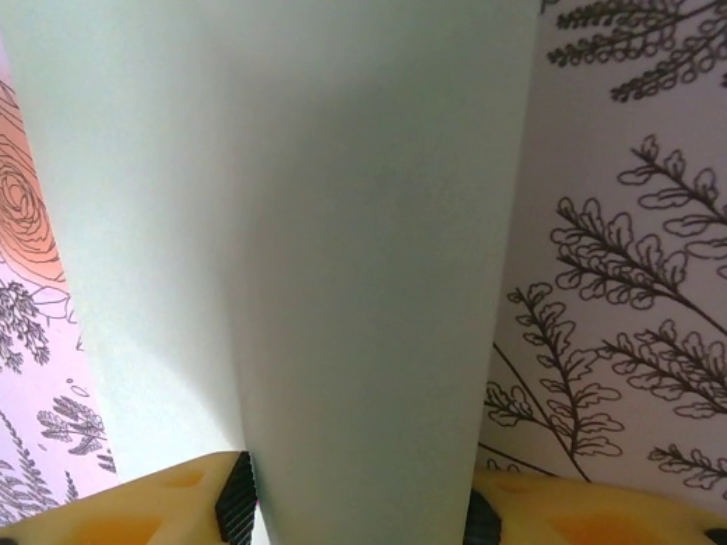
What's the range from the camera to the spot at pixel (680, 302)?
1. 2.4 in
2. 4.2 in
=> 1.
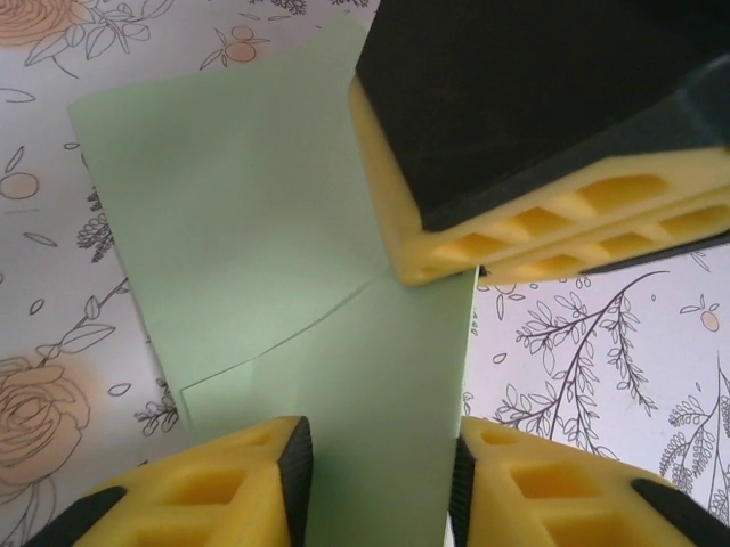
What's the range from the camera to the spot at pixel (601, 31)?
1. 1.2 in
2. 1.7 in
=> 2.
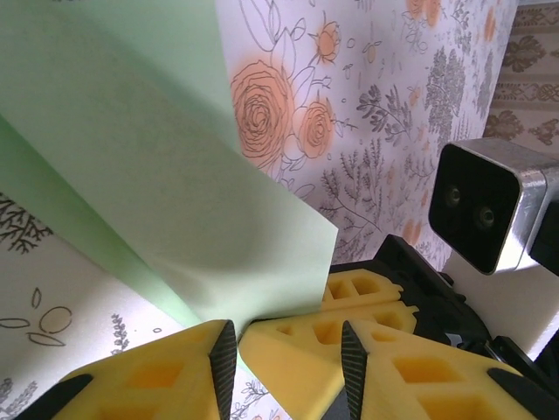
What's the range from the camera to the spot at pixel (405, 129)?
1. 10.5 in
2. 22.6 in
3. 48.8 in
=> 1.
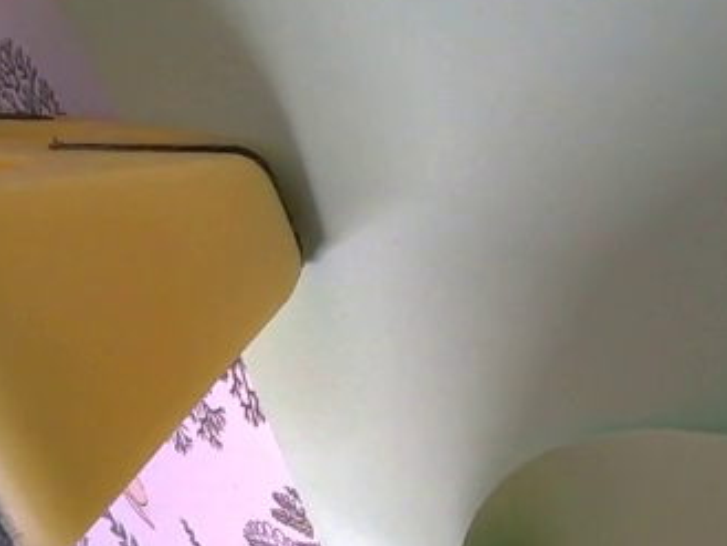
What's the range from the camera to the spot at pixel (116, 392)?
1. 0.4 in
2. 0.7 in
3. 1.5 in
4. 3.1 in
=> 4.
